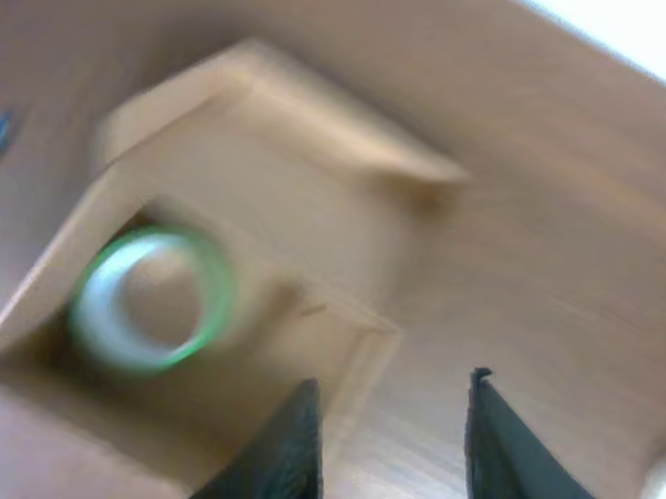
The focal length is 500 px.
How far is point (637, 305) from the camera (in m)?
0.442
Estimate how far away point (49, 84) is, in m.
0.389
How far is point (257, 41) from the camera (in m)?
0.421
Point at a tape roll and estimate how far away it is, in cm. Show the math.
Location: (106, 331)
Edge pixels: (95, 357), (209, 242)
Size in pixels = sqrt((209 - 95)**2 + (357 - 242)**2) = 162 px
Real size ~ 11.7 cm
Distance from the camera = focal length * real size / size in pixels = 500 * 11.7 / 162 = 36.1 cm
